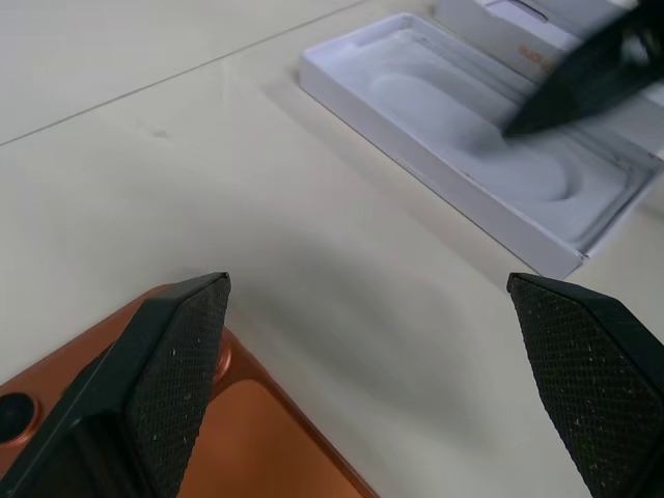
From the camera's viewpoint, the closer of the insert tray located at <488, 156> and pixel <552, 334> is pixel <552, 334>.
Pixel <569, 247> sits 17.2 cm from the camera.
The camera is separated from pixel <327, 243> by 17.9 cm.
The depth at pixel <571, 279> is 18.3 cm.
Pixel <427, 135> has a depth from the camera of 23.0 cm.
Relative to the camera, pixel <334, 315> sits at a depth of 15.7 cm.
Judging by eye, pixel <468, 142> is 22.9 cm from the camera.
distance from the insert tray located at <488, 156> to pixel <334, 315> is roughly 13.2 cm
